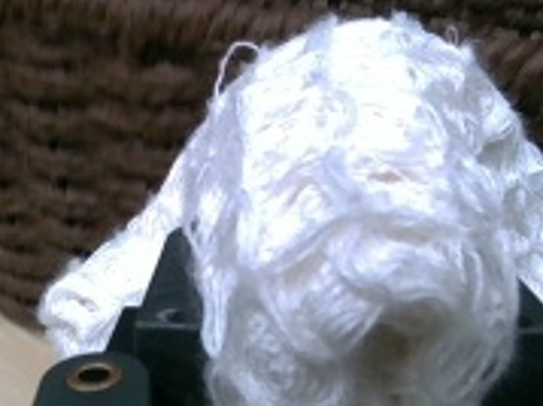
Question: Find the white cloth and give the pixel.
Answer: <362, 204>

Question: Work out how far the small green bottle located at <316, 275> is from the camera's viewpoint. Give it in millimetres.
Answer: no small green bottle visible

